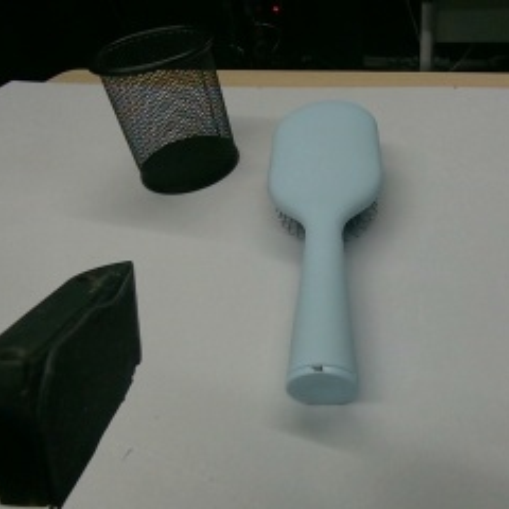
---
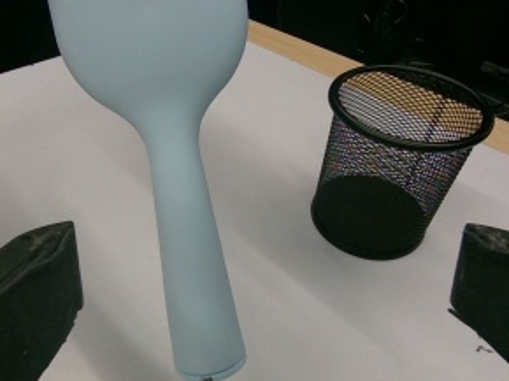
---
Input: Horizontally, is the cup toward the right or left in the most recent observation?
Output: Right
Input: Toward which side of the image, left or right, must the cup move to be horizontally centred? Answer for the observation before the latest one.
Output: Right
